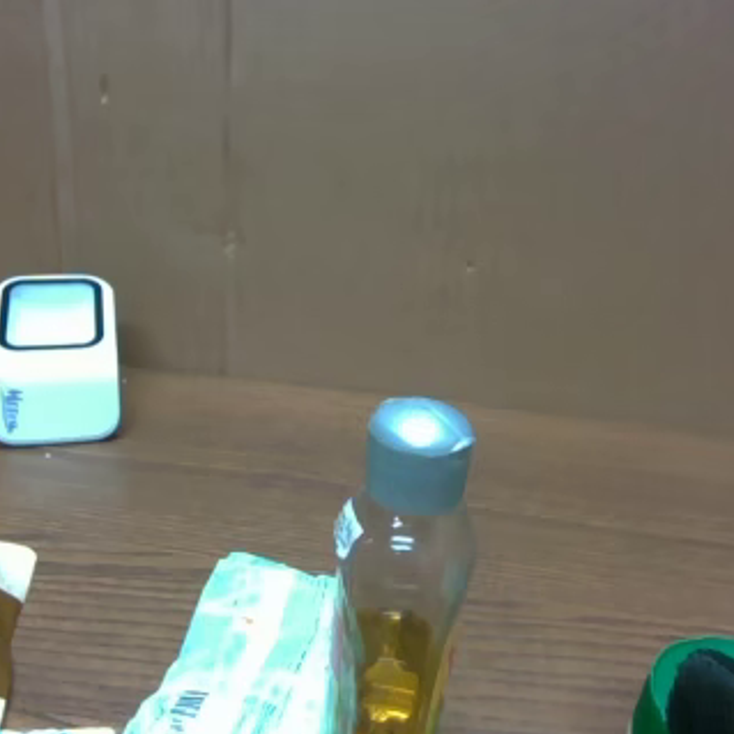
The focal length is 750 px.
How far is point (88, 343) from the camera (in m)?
0.524
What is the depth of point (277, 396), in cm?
61.8
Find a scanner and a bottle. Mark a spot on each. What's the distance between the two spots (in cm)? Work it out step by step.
Scanner: at (56, 360), depth: about 50.7 cm
Bottle: at (403, 622), depth: about 22.2 cm
Gap in the image plane: about 22.4 cm
Depth gap = 50.7 - 22.2 = 28.5 cm
Total distance = sqrt(gap in the image plane^2 + depth gap^2) = sqrt(22.4^2 + 28.5^2) = 36.2 cm
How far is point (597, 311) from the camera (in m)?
0.572
